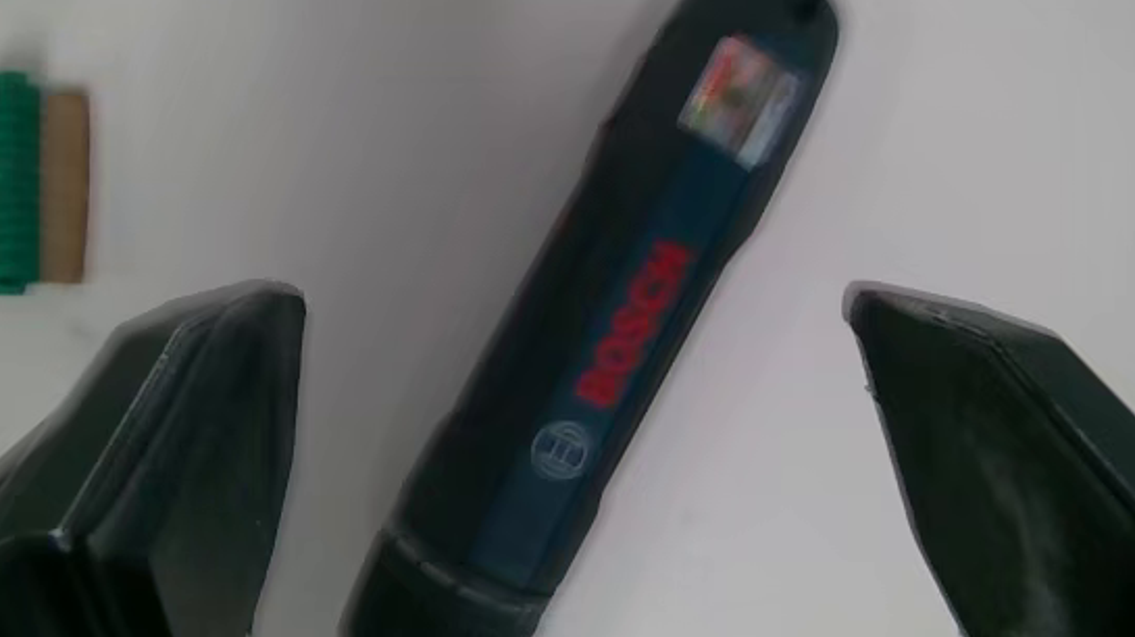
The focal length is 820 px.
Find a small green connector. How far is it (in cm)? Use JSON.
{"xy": [3, 105], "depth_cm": 17.5}
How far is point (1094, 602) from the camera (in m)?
0.062
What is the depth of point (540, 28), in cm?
18.1
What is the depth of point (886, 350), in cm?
9.2
